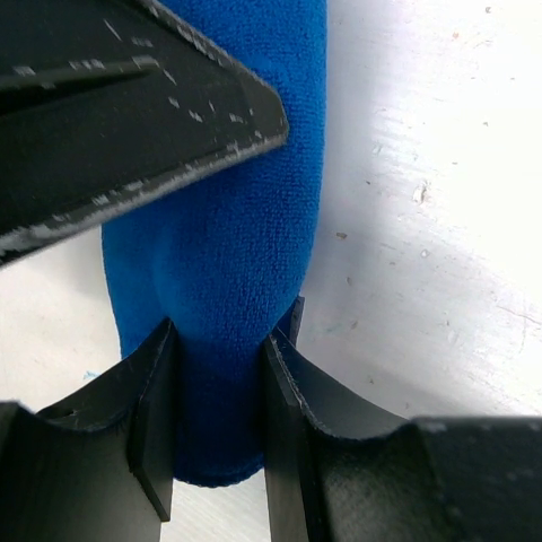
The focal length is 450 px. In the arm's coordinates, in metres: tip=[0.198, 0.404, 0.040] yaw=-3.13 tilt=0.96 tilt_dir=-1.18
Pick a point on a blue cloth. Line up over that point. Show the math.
Blue cloth: pixel (212, 259)
Going straight down, the gripper lands at: (254, 322)
Gap right in the picture ≈ 0.015 m, ignoring height (the point only appears left of the landing spot because of the viewpoint)
Gap up in the picture ≈ 0.023 m
Picture right, in the arm's axes = (cos(yaw), sin(yaw)) = (cos(-3.13), sin(-3.13)) = (-1.000, -0.012)
Picture up, in the arm's axes = (-sin(yaw), cos(yaw)) = (0.012, -1.000)
Move = gap right × picture right + gap up × picture up = 0.015 × (-1.000, -0.012) + 0.023 × (0.012, -1.000) = (-0.015, -0.023) m
Target = tip + move = (0.198, 0.404) + (-0.015, -0.023) = (0.183, 0.381) m
Distance to move = √((-0.015)² + (-0.023)²) = 0.027 m
Lined up to begin with (within 0.02 m)? 0.027 ≥ 0.02, so no
